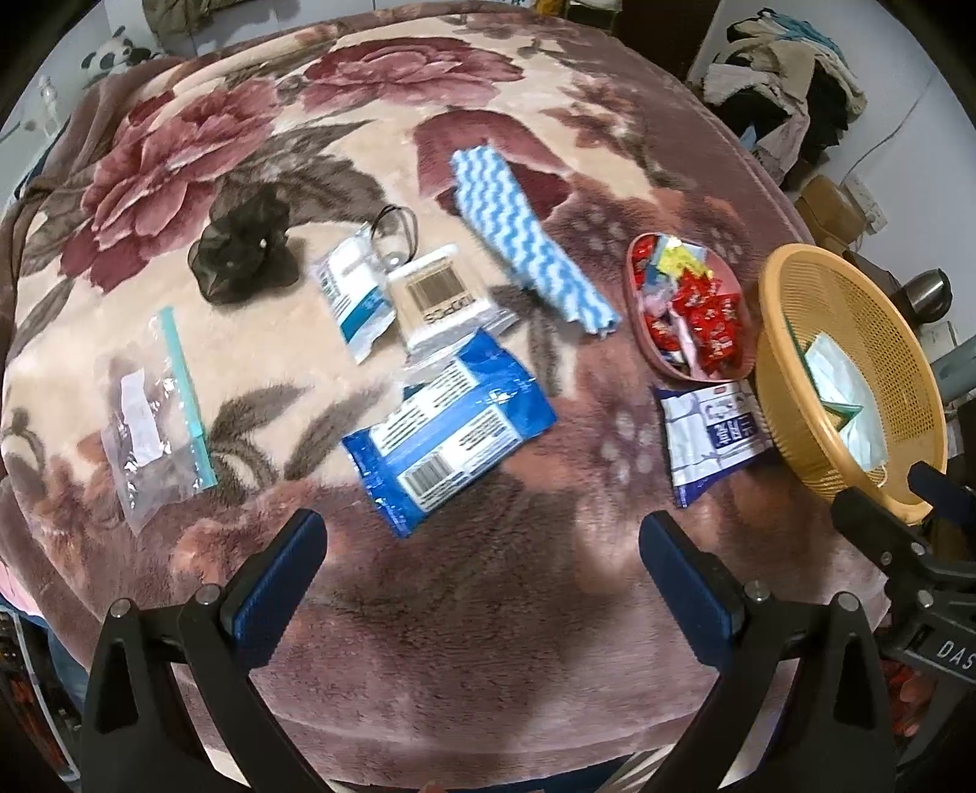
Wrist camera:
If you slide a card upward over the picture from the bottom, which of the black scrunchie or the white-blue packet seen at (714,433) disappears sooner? The white-blue packet
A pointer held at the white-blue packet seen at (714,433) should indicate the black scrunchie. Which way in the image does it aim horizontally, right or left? Left
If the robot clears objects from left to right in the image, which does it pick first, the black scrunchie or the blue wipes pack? The black scrunchie
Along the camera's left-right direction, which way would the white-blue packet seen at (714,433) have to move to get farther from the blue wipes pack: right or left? Right
